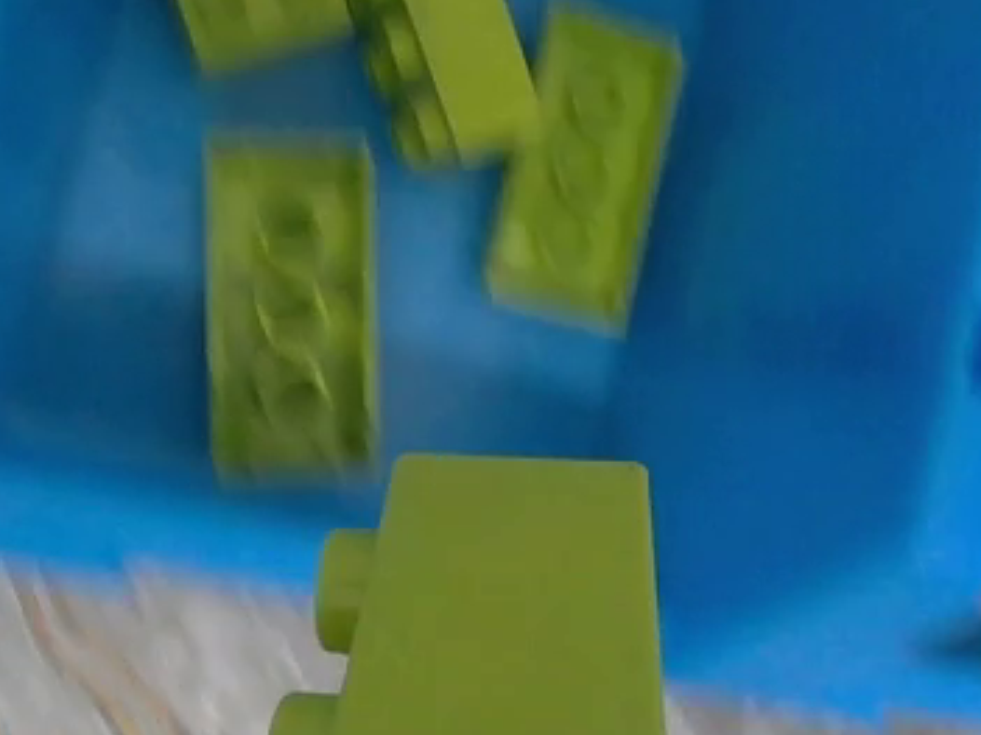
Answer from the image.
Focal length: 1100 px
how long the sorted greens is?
The estimated length of the sorted greens is 6.5 cm.
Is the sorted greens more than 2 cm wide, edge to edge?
Yes.
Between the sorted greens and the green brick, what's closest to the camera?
Checking the sorted greens against the green brick, the one with less depth is the green brick.
